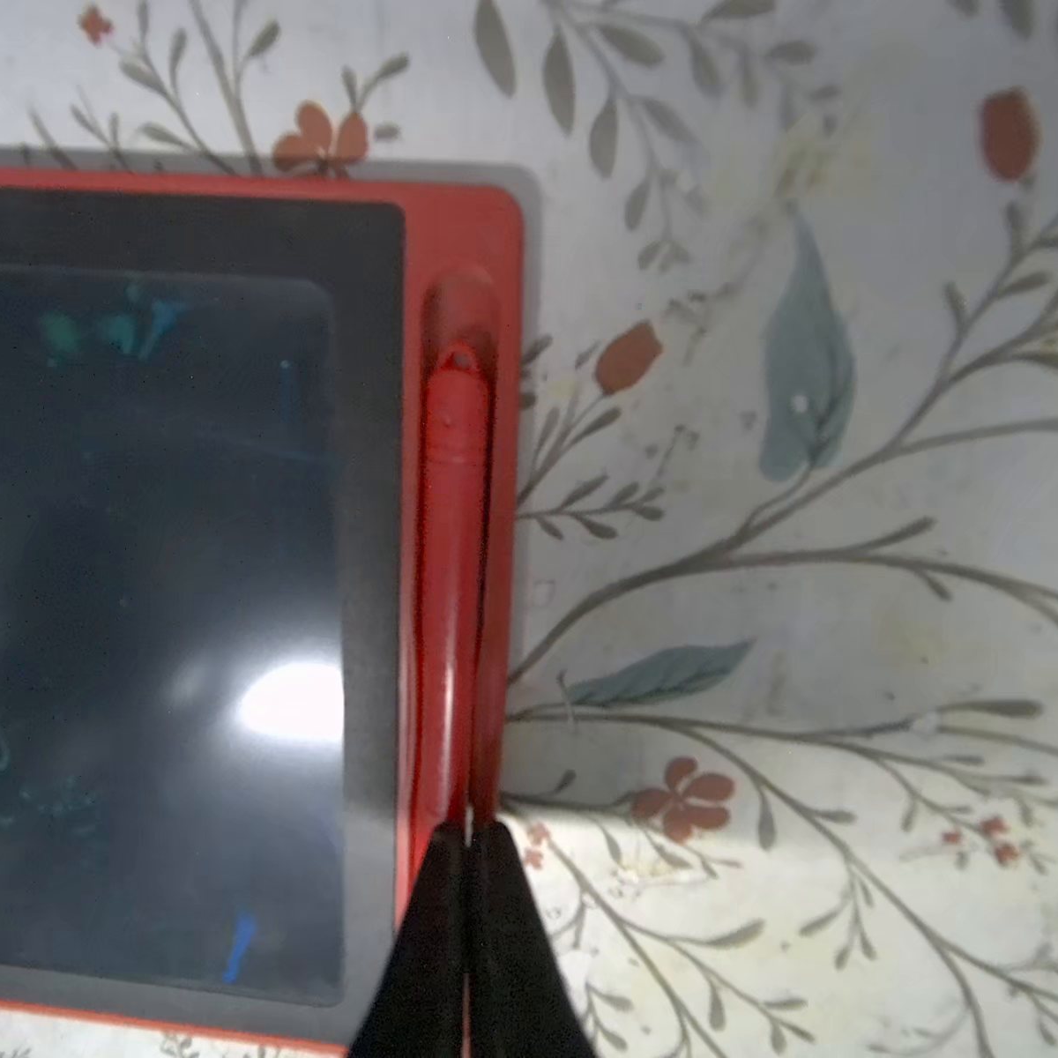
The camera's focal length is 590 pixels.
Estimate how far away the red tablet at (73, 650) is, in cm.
10.1
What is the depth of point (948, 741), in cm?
9.3
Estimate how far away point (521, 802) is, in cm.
10.2
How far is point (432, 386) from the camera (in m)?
0.081
